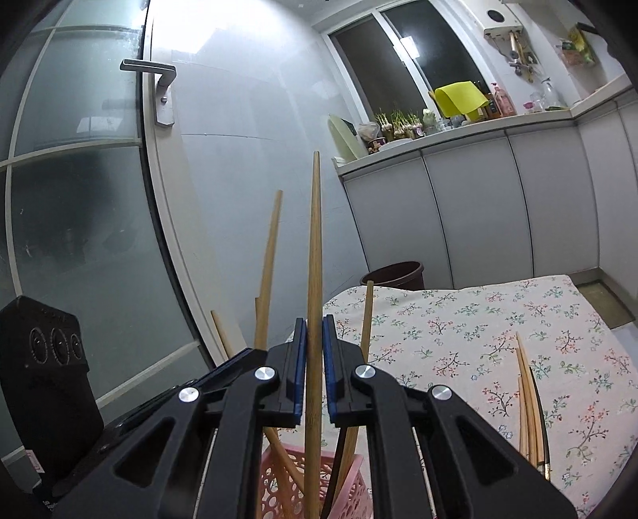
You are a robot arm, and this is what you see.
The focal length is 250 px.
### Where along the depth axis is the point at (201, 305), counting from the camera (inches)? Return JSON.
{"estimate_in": 15}

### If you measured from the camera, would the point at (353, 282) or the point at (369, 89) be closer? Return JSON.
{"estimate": "point at (353, 282)"}

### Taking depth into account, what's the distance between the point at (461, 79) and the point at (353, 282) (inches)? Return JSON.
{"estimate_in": 62}

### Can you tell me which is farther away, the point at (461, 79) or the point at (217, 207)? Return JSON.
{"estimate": "point at (461, 79)"}

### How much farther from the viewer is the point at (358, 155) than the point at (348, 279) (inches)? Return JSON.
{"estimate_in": 6}

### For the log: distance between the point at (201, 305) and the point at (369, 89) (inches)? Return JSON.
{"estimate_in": 73}

